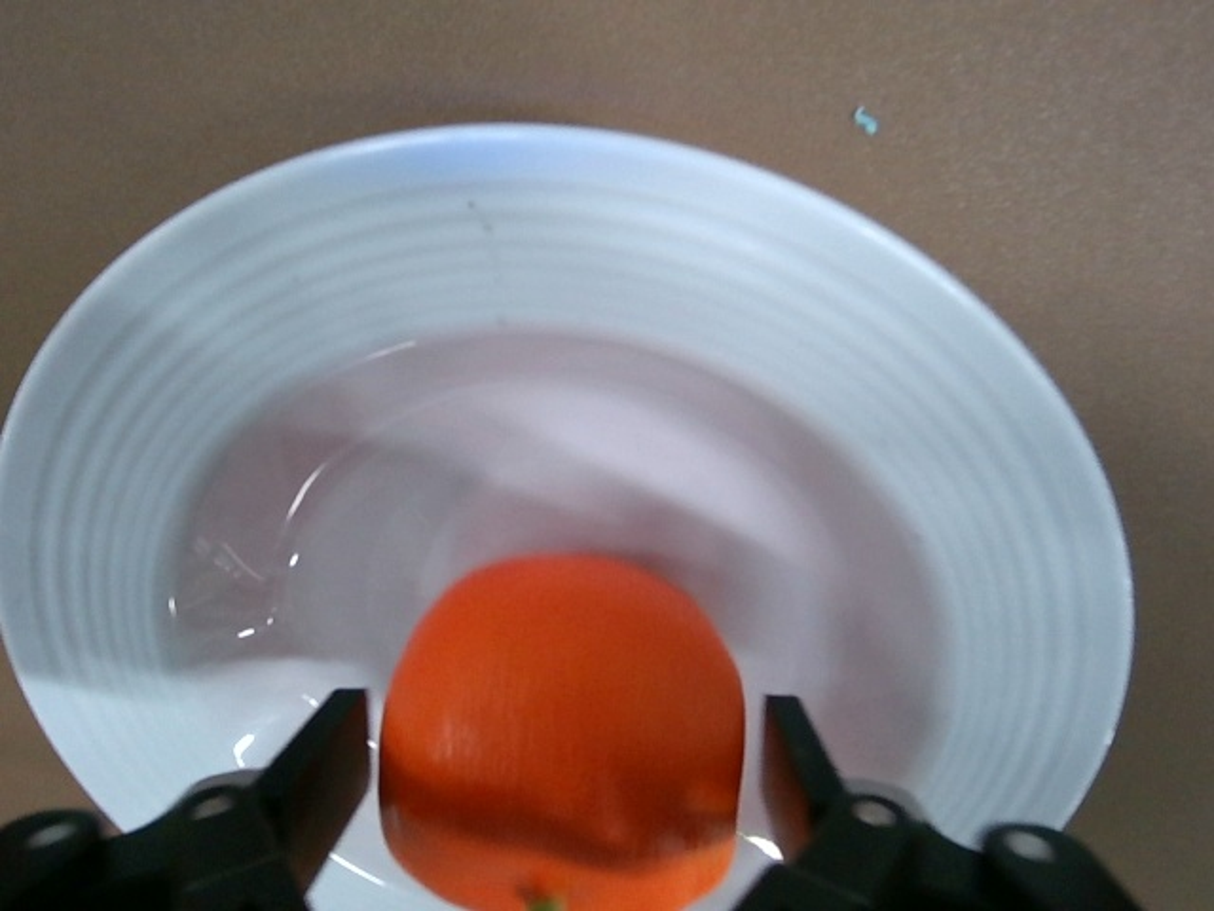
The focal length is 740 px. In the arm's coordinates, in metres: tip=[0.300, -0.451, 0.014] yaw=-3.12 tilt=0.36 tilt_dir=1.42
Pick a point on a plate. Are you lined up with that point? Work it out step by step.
Plate: at (420, 355)
Where the gripper would land: (574, 691)
Gap right in the picture ~ -0.024 m
Gap up in the picture ~ 0.087 m
Picture right, in the arm's axes = (cos(yaw), sin(yaw)) = (cos(-3.12), sin(-3.12)) = (-1.000, -0.022)
Picture up, in the arm's axes = (-sin(yaw), cos(yaw)) = (0.022, -1.000)
Move = gap right * picture right + gap up * picture up = -0.024 * (-1.000, -0.022) + 0.087 * (0.022, -1.000) = (0.026, -0.086) m
New position = tip + move = (0.300, -0.451) + (0.026, -0.086) = (0.326, -0.537) m
Distance to move = sqrt(0.026**2 + (-0.086)**2) = 0.090 m
Lined up (within 0.02 m)? 0.090 >= 0.02, so no
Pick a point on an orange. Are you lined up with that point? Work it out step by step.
Orange: at (562, 735)
Where the gripper would land: (574, 691)
Gap right in the picture ~ 0.006 m
Gap up in the picture ~ 0.038 m (measured parallel to the ground, though from here the point appears below the landing spot)
Picture right, in the arm's axes = (cos(yaw), sin(yaw)) = (cos(-3.12), sin(-3.12)) = (-1.000, -0.022)
Picture up, in the arm's axes = (-sin(yaw), cos(yaw)) = (0.022, -1.000)
Move = gap right * picture right + gap up * picture up = 0.006 * (-1.000, -0.022) + 0.038 * (0.022, -1.000) = (-0.005, -0.038) m
New position = tip + move = (0.300, -0.451) + (-0.005, -0.038) = (0.295, -0.489) m
Distance to move = sqrt((-0.005)**2 + (-0.038)**2) = 0.038 m
Lined up (within 0.02 m)? 0.038 >= 0.02, so no
